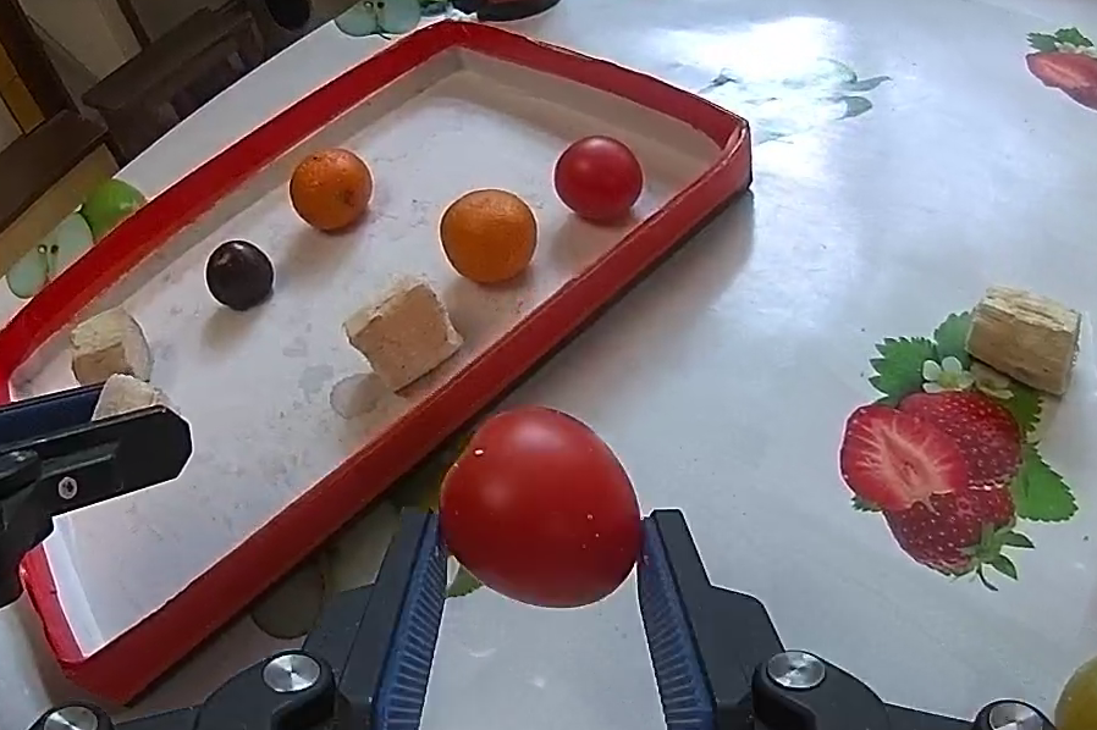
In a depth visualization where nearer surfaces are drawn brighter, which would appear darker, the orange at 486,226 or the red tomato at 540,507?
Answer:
the orange
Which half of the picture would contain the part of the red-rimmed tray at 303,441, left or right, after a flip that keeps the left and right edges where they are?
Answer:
left
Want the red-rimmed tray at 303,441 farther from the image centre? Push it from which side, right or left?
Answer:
right
